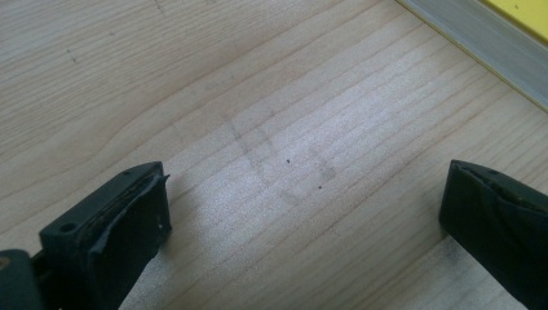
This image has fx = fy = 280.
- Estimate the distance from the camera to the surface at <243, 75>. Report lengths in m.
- Relative to the camera, the surface at <243, 75> sits at a depth of 0.114 meters.
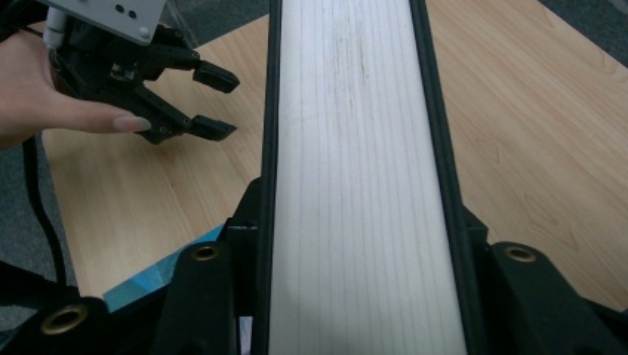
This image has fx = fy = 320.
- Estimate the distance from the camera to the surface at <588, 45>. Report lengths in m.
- Relative to the camera, the surface at <588, 45> sits at a depth of 0.358 meters.
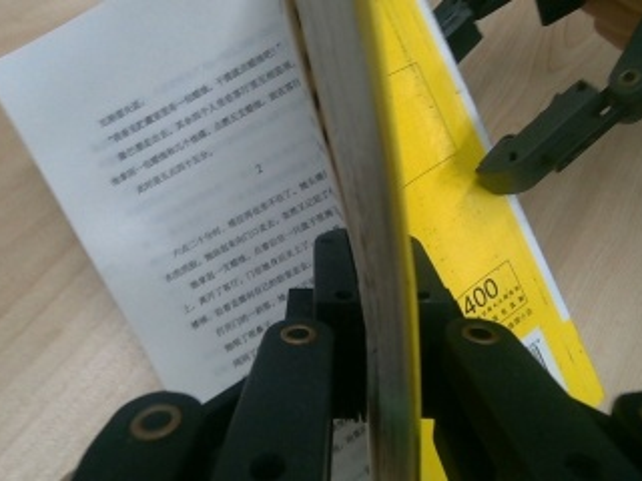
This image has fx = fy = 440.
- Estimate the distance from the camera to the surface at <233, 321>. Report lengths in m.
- Relative to the camera, the surface at <233, 321> sits at a depth of 0.158 meters.
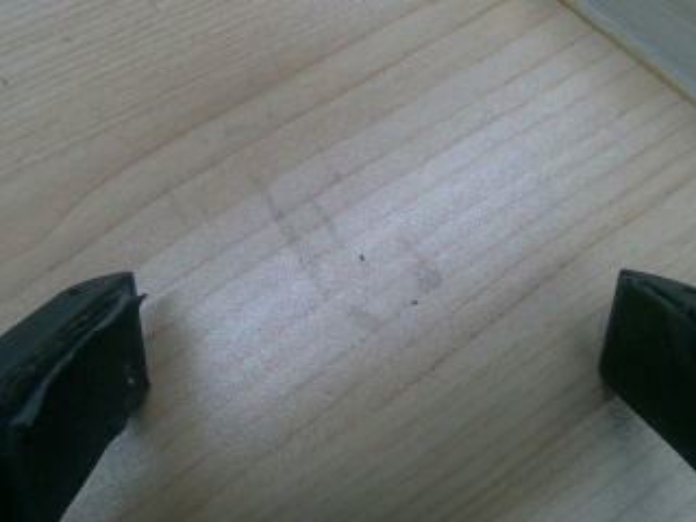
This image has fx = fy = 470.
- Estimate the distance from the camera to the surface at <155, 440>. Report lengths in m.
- Relative to the camera, the surface at <155, 440> sits at a depth of 0.091 meters.
